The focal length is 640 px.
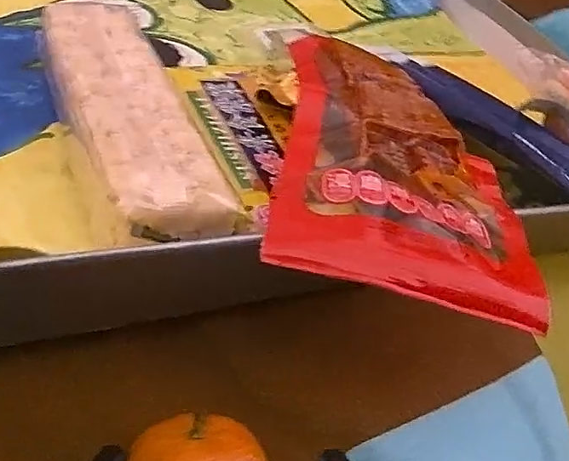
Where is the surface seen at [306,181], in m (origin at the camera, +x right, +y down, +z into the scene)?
(0.006, -0.013, 0.172)

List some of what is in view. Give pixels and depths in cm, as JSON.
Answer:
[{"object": "small dark printed packet", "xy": [246, 129], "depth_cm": 21.9}]

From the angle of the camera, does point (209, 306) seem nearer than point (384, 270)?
No

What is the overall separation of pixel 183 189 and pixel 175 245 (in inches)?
0.87

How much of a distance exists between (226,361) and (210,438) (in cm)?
3.6

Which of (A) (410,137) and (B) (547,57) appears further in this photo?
(B) (547,57)

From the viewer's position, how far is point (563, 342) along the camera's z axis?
0.216m

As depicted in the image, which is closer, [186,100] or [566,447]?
[566,447]

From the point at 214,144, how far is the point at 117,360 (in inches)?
3.18

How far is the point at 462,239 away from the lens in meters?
0.169

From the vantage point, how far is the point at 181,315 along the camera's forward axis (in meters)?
0.176

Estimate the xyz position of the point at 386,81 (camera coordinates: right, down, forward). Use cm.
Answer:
(3.7, -5.4, 22.5)

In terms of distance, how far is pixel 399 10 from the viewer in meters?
0.392

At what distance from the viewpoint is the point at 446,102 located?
0.907ft

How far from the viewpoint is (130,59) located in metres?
0.204

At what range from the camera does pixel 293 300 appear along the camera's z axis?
0.623 feet

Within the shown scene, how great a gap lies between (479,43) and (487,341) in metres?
0.260

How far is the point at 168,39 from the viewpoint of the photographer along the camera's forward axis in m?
0.280
